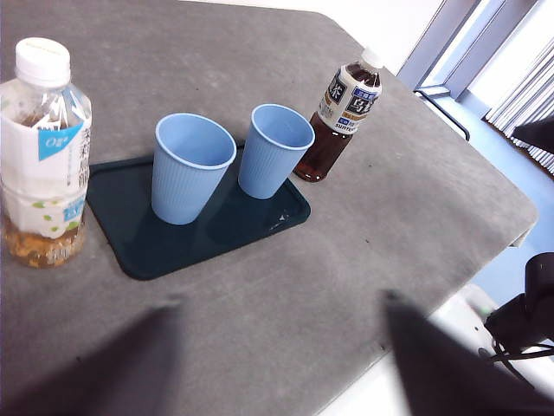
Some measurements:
Operator: State the gripper-frame displacement from the fingertips to the jasmine bottle located at <42, 152>. [inches]
Robot: left 6.6; up 0.5; forward 6.4
